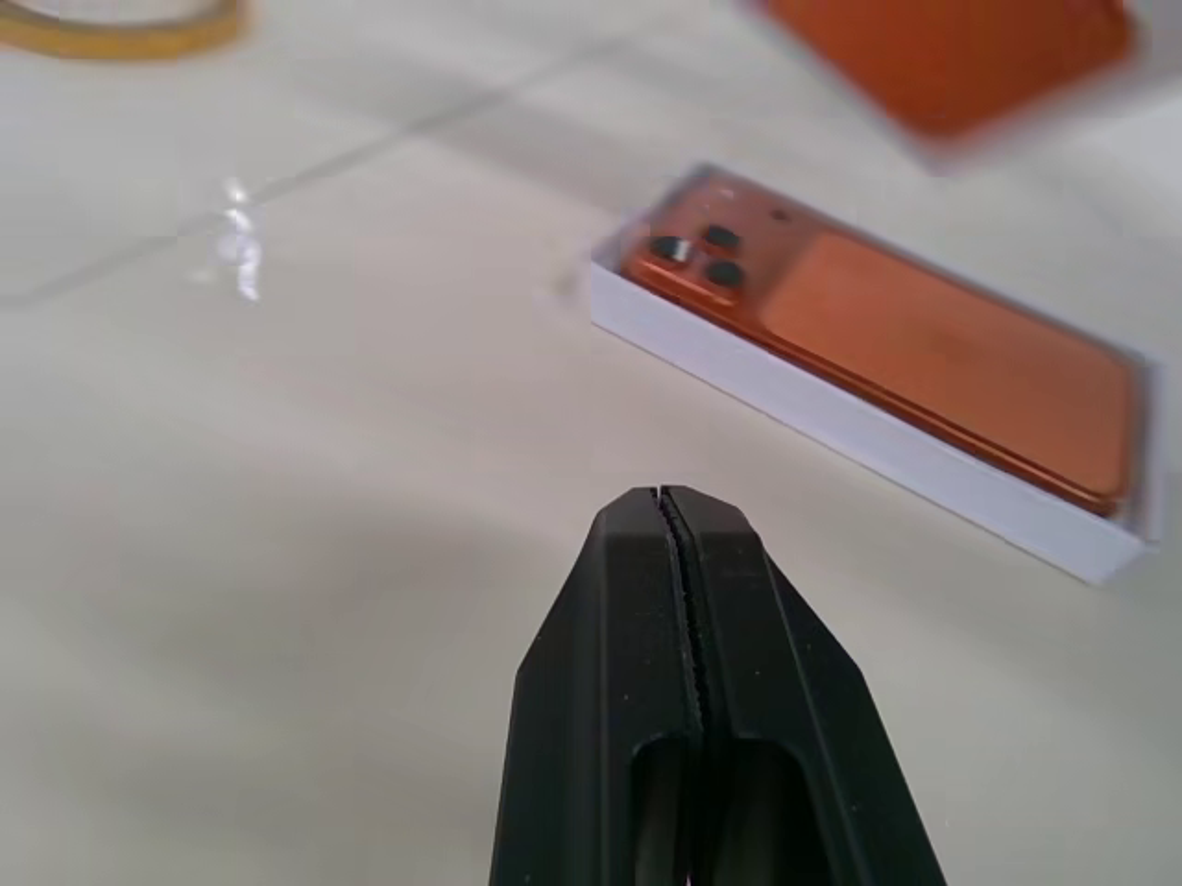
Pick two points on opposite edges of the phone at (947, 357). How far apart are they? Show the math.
Real size ≈ 15.4 cm
Endpoints: (654, 218), (1133, 445)
Size in pixels = √((1133 - 654)² + (445 - 218)²) = 530 px
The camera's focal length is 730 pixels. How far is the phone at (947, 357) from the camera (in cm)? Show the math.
Distance = focal length · real size / size in pixels = 730 · 15.4 / 530 = 21.2 cm
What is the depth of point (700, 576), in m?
0.072
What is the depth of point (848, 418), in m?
0.204
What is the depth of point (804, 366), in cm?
20.3
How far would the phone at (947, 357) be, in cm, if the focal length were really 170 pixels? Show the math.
Distance = focal length · real size / size in pixels = 170 · 15.4 / 530 = 4.9 cm
